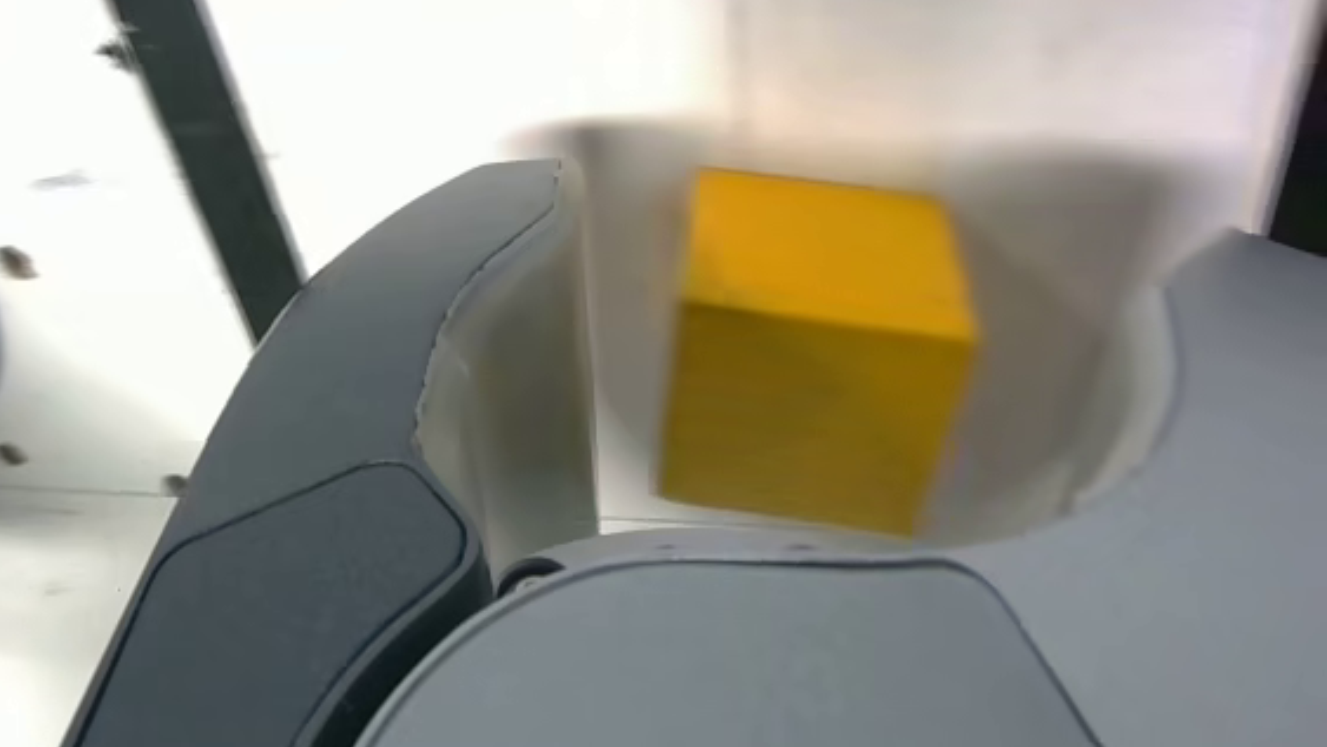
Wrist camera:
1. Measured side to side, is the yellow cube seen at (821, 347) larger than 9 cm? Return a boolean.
False
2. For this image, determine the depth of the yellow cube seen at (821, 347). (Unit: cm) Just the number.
12.6
